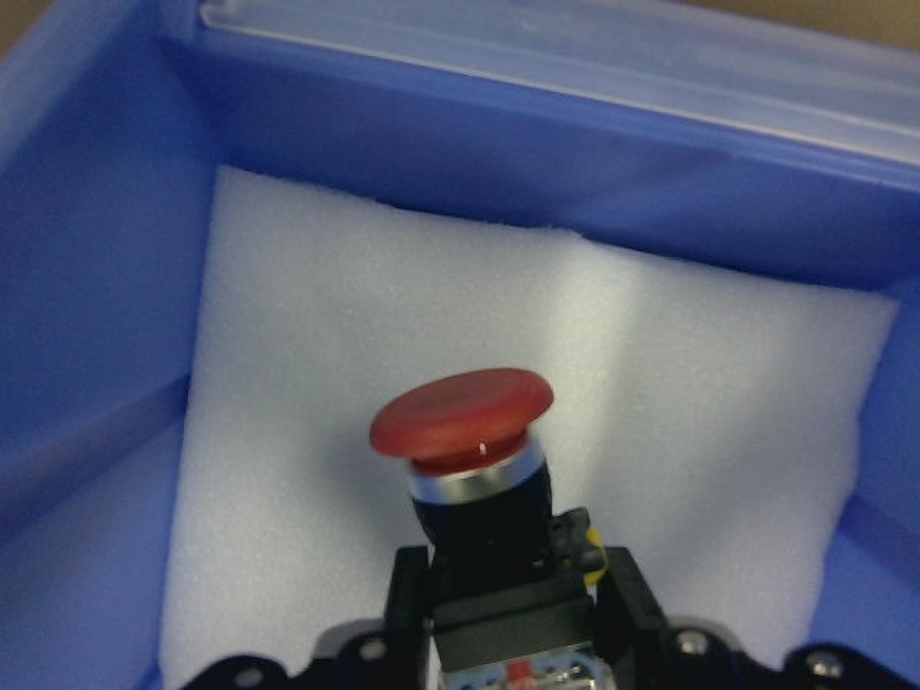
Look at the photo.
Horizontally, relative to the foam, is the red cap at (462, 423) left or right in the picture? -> left
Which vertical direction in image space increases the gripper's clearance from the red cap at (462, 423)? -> down
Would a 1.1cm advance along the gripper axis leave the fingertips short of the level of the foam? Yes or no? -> yes
